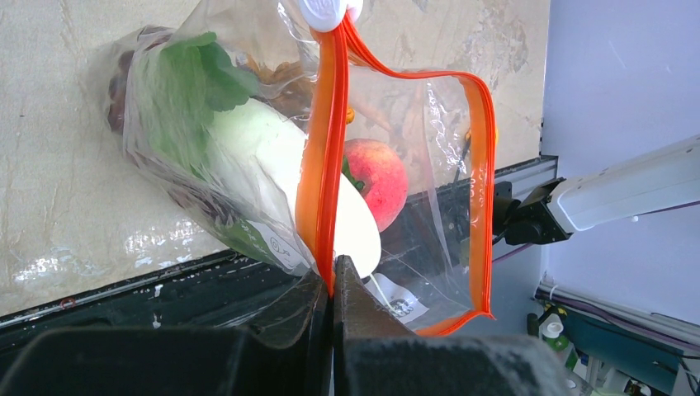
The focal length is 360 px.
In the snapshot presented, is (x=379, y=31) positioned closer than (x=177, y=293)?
No

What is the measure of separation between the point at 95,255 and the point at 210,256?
0.295ft

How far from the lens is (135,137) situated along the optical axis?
0.827 feet

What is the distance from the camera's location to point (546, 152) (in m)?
0.759

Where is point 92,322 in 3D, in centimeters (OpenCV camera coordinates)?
(-20.5, 9.6, 27.5)

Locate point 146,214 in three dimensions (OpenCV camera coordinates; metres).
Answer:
(-0.171, 0.012, 0.291)

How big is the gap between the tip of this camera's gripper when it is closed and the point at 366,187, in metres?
0.098

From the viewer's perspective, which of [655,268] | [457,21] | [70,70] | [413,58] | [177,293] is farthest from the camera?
[655,268]

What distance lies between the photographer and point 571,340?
0.859 meters

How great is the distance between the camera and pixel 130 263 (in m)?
0.289

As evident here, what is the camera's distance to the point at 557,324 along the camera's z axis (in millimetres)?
821

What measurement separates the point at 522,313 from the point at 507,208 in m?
0.380

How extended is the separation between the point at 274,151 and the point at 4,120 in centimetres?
19.7

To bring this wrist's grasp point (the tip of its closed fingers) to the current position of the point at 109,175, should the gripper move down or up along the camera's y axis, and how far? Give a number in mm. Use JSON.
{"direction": "up", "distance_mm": 43}

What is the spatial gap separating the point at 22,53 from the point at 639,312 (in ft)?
3.082

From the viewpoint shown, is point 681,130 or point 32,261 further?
point 681,130

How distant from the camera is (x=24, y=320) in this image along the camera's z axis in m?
0.251

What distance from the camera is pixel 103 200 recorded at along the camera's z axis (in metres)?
0.270

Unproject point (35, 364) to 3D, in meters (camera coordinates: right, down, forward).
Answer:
(-0.027, 0.014, 0.030)

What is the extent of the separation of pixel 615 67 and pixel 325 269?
74.8cm

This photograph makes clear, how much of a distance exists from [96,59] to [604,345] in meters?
0.986

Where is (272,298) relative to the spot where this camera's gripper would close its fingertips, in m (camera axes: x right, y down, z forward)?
(-0.078, 0.079, 0.225)

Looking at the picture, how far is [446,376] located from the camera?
3.0 cm

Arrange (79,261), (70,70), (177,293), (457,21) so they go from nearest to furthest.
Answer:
(70,70), (79,261), (177,293), (457,21)

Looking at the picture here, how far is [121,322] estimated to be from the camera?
0.287 m

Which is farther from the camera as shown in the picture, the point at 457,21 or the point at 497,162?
the point at 497,162

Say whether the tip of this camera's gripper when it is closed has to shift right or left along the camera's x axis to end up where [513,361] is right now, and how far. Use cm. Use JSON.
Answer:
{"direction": "right", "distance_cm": 2.1}
